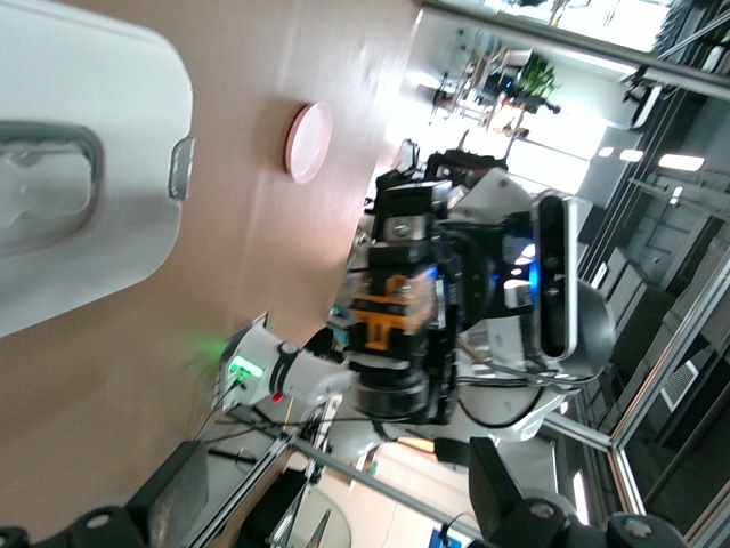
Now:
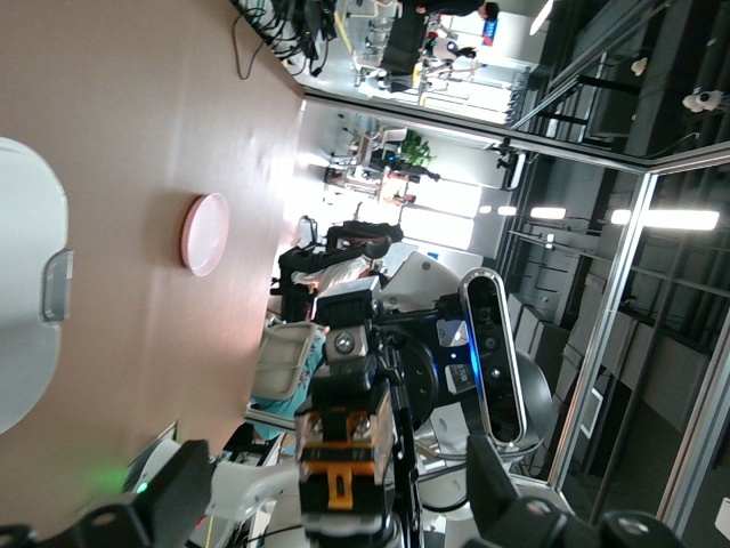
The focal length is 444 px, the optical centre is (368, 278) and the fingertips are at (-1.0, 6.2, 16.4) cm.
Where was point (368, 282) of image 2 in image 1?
[436, 183]
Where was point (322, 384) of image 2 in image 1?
[376, 252]
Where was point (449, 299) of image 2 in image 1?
[520, 216]
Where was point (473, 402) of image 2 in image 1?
[529, 319]
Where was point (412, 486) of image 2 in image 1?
[447, 365]
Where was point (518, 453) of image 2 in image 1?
[569, 382]
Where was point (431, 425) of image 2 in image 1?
[487, 340]
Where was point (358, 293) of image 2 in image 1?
[420, 189]
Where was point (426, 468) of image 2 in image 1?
[472, 369]
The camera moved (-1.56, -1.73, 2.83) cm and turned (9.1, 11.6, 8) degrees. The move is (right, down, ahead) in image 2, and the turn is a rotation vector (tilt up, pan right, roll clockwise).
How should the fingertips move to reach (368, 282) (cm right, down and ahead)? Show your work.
Same point in image 1: (436, 183)
Lens distortion: small
Without the rotation = (436, 183) rotated by (-9.1, -11.6, -8) degrees = (337, 253)
Shift in x = 337 - 368 = -31 px
Pixels from centre = 337 - 368 = -31 px
Depth = (focal length * move right - pixels from centre * move ahead) / shift = (444 * (-1.56) - (-31) * 2.83) / (-31) = (-692.64 - (-87.73)) / (-31) = -604.91 / (-31) = 19.5 cm
Right of the camera = (x - centre x) * depth / focal length = (368 - 368) * 19.5 / 444 = 0.0 cm
Down from the camera = (y - centre y) * depth / focal length = (282 - 278) * 19.5 / 444 = 0.2 cm
Offset = (right, down, depth) - fingertips = (0.0, 0.2, 19.5) - (-1.0, 6.2, 16.4) = (1.0, -6.0, 3.1) cm
Between the fingers? no
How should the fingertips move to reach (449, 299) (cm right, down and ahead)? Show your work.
Same point in image 1: (520, 216)
Lens distortion: small
Without the rotation = (520, 216) rotated by (-9.1, -11.6, -8) degrees = (419, 275)
Shift in x = 419 - 449 = -30 px
Pixels from centre = 419 - 368 = 51 px
Depth = (focal length * move right - pixels from centre * move ahead) / shift = (444 * (-1.56) - 51 * 2.83) / (-30) = (-692.64 - 144.33) / (-30) = -836.97 / (-30) = 27.9 cm
Right of the camera = (x - centre x) * depth / focal length = (449 - 368) * 27.9 / 444 = 5.1 cm
Down from the camera = (y - centre y) * depth / focal length = (299 - 278) * 27.9 / 444 = 1.3 cm
Offset = (right, down, depth) - fingertips = (5.1, 1.3, 27.9) - (-1.0, 6.2, 16.4) = (6.1, -4.9, 11.5) cm
Between the fingers? no
